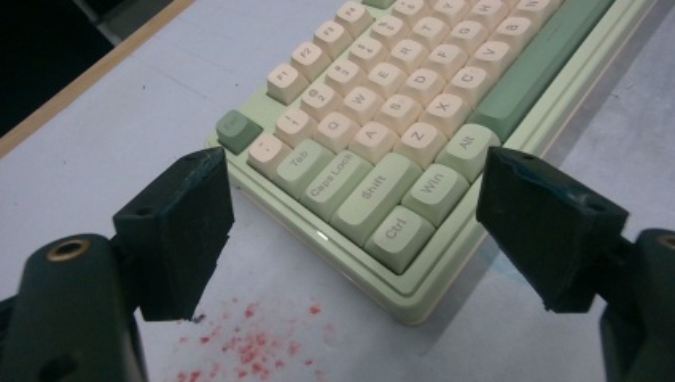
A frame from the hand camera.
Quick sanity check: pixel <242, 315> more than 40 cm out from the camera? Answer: No
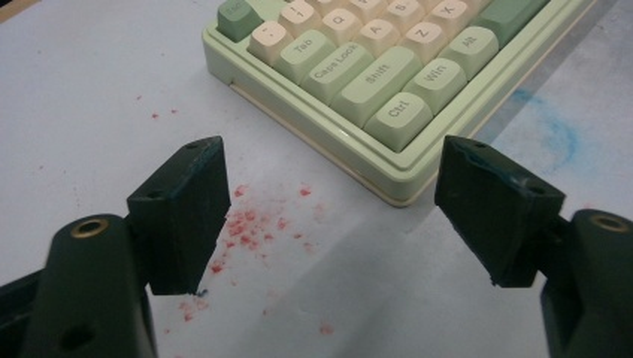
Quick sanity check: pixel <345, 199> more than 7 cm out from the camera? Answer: Yes
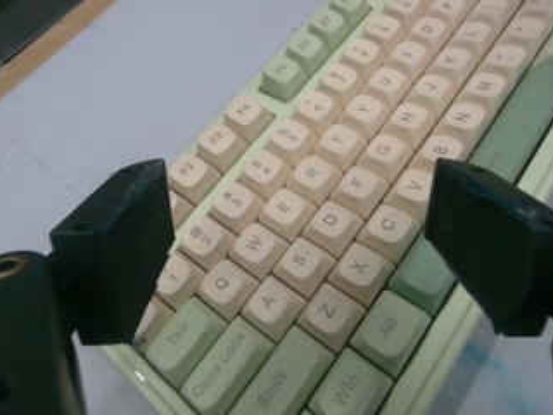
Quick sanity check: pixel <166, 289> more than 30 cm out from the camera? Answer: No
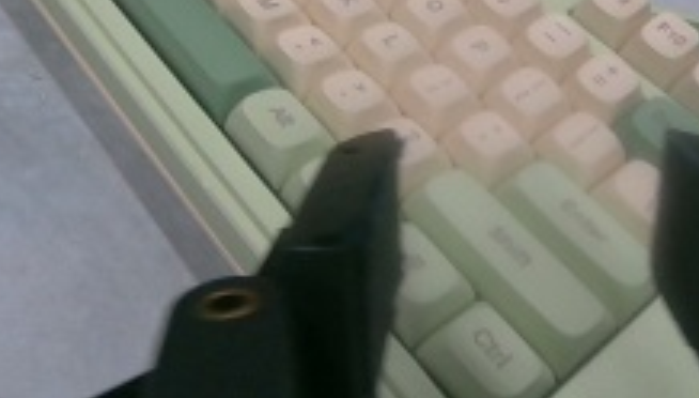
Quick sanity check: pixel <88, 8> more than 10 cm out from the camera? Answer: Yes
